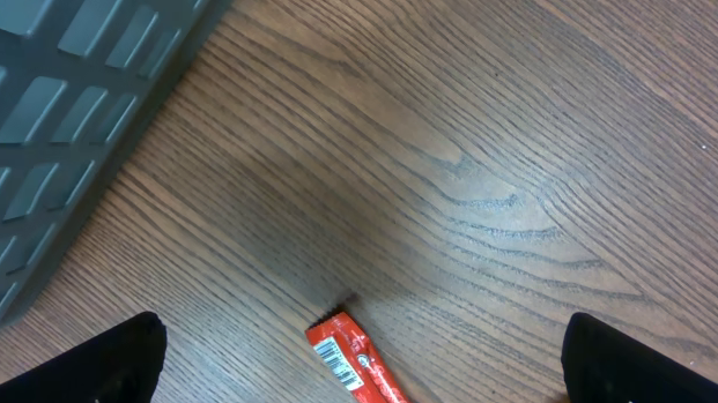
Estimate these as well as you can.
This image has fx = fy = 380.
how far is it the surface at 147,84 to the surface at 460,295
[cm] Format: JSON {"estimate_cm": 19.8}
camera to the surface at 460,295 distance pls
[cm] Format: JSON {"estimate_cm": 21.9}
what depth is the surface at 211,118 at
[cm] Format: JSON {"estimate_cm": 21.7}
Quick one: the surface at 147,84 or the surface at 379,155, which is farther out from the camera? Format: JSON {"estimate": "surface at 379,155"}
